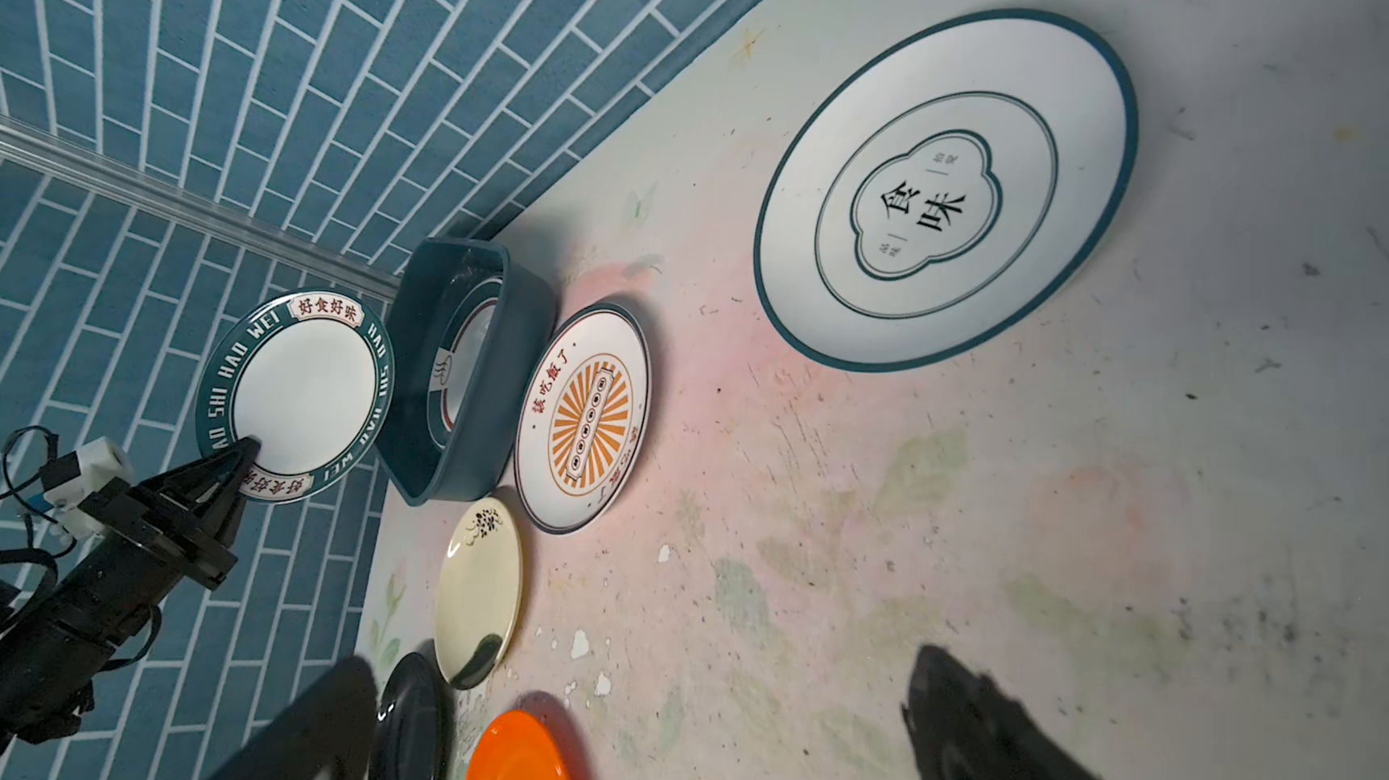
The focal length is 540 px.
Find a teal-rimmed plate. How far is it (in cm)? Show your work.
Location: (299, 371)
Edge pixels: (232, 329), (364, 455)
Size in the image = sqrt((364 - 232)**2 + (455 - 329)**2) = 182 px
Actual size ~ 16.1 cm
Distance = focal length * actual size / size in the image = 540 * 16.1 / 182 = 47.8 cm
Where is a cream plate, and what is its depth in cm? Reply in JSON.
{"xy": [476, 585], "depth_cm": 52.0}
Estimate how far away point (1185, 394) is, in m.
0.195
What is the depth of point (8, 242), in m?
0.636
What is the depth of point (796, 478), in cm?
30.2
